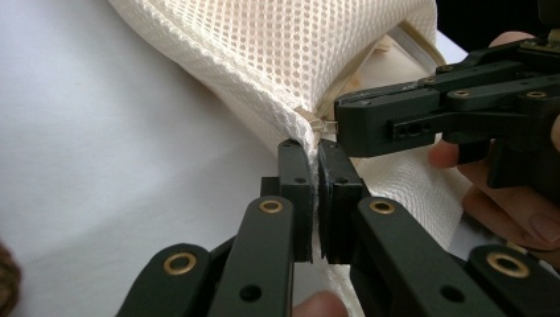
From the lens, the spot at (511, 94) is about 10.0 centimeters away.
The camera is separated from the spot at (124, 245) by 10.5 centimeters.
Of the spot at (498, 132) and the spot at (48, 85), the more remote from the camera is the spot at (48, 85).
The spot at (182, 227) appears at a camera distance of 11.6 centimeters.
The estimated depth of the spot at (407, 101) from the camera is 10.8 centimeters.
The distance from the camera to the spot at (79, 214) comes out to 10.5 centimeters.
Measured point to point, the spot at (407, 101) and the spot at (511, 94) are 3.4 centimeters apart.
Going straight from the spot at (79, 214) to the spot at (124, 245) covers 2.0 centimeters.
